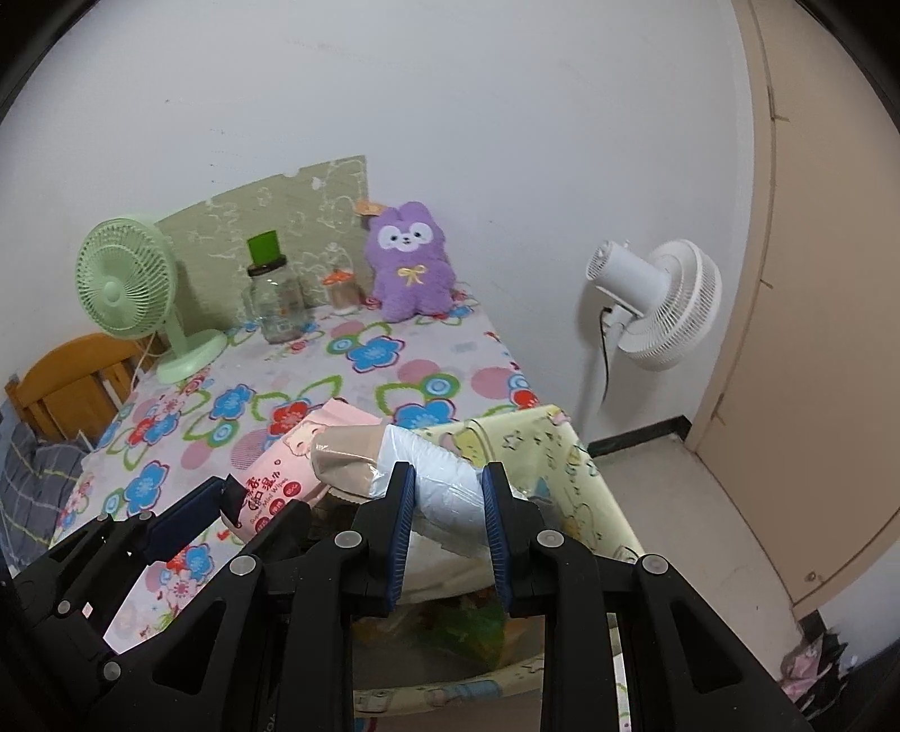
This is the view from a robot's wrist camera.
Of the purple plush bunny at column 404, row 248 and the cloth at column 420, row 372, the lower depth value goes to the cloth.
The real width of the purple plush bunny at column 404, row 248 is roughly 12 cm.
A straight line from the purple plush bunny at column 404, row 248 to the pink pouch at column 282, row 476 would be 47 cm long.
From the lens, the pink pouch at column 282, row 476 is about 14 cm away.
